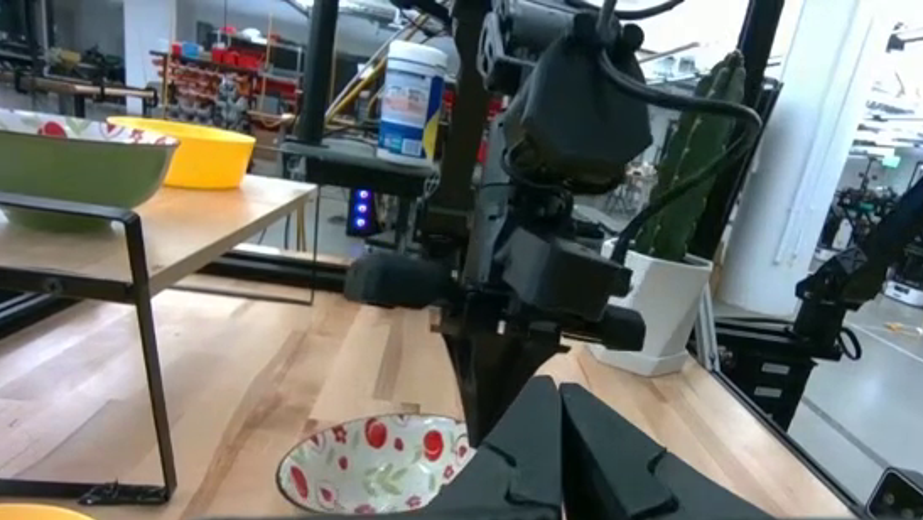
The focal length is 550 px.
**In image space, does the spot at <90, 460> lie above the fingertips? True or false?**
false

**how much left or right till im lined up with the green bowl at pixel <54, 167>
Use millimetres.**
left 281

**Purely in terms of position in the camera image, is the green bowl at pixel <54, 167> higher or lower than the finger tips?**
higher

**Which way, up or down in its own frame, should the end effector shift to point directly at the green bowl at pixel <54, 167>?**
up

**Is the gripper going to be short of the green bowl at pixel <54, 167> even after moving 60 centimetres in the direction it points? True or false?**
false

